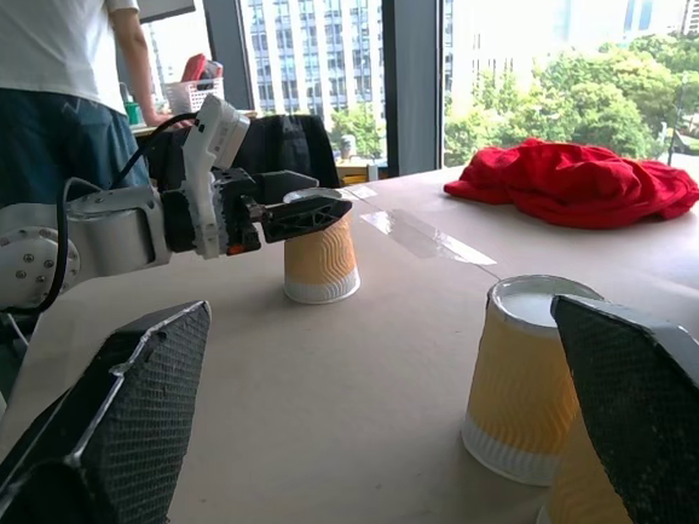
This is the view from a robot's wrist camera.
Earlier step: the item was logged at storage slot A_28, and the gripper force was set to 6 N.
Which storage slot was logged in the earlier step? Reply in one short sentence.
The logged storage slot was A_28.

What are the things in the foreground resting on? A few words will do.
A light-coloured tabletop.

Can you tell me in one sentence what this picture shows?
A robot arm grips an upside-down paper cup on a table, with more cups in front of another gripper's dark fingers, a red cloth further back and a person standing near large windows.

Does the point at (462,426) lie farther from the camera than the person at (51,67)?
no

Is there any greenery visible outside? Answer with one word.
Yes

